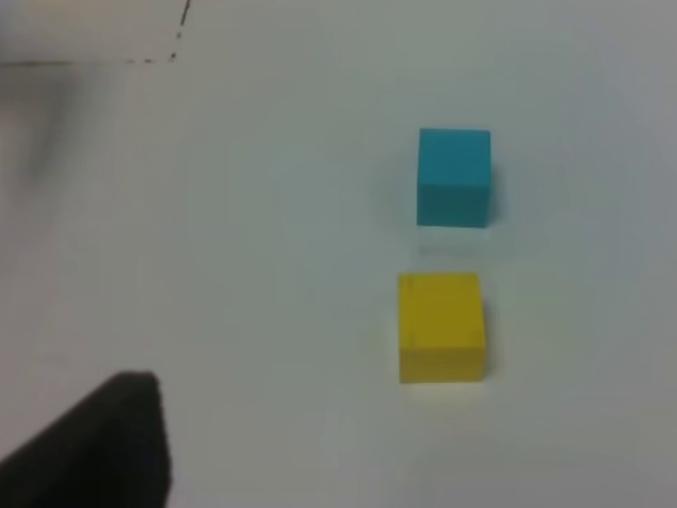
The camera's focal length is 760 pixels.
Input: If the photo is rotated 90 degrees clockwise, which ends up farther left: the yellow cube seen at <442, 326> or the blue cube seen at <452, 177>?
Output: the yellow cube
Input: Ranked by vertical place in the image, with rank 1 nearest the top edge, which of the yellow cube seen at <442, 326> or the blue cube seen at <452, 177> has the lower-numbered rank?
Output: the blue cube
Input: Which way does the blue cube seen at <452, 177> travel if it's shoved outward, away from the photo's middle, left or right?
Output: right
